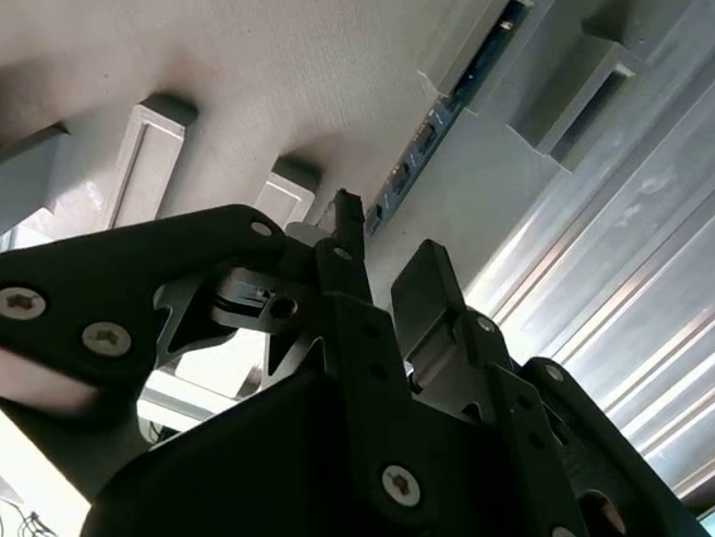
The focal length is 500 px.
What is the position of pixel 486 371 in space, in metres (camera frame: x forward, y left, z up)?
(0.102, -0.026, -0.021)

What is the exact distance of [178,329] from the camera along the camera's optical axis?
0.325 feet

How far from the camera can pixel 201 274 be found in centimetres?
9.5

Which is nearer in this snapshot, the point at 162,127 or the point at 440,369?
the point at 440,369

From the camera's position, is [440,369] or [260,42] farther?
[260,42]

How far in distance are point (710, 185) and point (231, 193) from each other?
0.178 metres

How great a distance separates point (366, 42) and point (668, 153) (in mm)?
116

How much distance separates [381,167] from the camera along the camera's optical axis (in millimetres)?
179

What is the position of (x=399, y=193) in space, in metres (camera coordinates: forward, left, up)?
(0.166, -0.014, 0.025)

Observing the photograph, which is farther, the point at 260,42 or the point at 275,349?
the point at 260,42

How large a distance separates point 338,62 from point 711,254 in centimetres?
16.6

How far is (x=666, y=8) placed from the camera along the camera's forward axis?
155 mm

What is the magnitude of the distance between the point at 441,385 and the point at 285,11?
0.394ft

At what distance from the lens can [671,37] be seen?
161mm

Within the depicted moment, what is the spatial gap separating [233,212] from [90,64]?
9.2cm

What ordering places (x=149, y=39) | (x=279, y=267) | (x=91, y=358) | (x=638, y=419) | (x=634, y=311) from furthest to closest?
(x=638, y=419), (x=634, y=311), (x=149, y=39), (x=279, y=267), (x=91, y=358)

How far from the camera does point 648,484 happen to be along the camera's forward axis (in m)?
0.096

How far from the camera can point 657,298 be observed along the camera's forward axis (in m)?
0.214

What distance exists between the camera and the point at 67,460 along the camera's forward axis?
0.210ft

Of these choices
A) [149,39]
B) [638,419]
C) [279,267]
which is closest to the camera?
[279,267]

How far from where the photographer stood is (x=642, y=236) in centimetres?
19.9

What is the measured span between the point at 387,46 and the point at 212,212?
8.5 cm

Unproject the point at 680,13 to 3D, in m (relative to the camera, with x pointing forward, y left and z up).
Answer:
(0.157, -0.100, 0.079)
